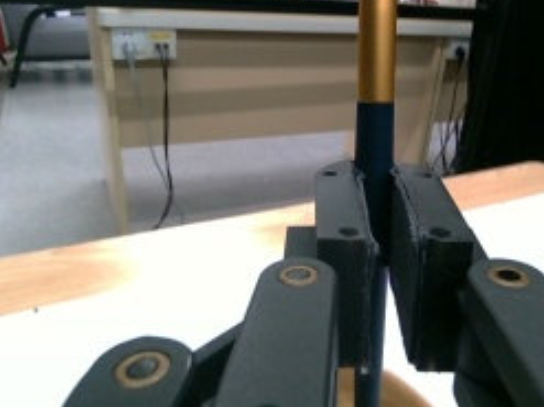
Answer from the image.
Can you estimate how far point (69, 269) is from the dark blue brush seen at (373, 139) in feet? 1.0
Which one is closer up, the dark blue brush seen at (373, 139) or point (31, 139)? dark blue brush seen at (373, 139)
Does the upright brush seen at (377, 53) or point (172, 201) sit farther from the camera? point (172, 201)
